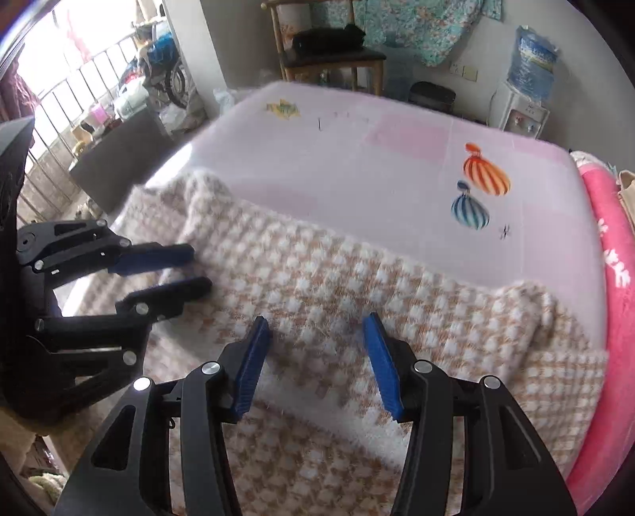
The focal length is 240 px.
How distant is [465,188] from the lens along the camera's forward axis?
0.668 feet

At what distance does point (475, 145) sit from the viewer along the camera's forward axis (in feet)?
0.772

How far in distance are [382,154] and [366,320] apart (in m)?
0.194

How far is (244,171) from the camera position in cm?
24.6

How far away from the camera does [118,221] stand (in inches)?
8.11

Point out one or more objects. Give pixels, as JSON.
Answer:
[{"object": "barred window", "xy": [60, 111]}, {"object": "pink blanket", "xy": [611, 238]}]

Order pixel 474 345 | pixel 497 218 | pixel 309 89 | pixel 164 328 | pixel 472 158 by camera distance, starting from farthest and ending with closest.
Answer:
1. pixel 309 89
2. pixel 472 158
3. pixel 497 218
4. pixel 164 328
5. pixel 474 345

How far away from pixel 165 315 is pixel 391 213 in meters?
0.185

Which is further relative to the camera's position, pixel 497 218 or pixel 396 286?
pixel 497 218

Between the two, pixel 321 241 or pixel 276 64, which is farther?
pixel 276 64

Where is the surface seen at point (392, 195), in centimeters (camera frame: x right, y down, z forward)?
(7.0, -6.1, 20.8)

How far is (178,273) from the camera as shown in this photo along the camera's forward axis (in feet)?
0.493

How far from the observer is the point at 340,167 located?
0.765ft

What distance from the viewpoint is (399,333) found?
0.116 meters

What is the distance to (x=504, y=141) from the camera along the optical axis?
0.748 feet

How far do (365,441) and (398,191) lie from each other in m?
0.199

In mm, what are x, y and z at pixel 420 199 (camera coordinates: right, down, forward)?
(96, -57, 202)

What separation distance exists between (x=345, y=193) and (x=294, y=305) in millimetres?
126
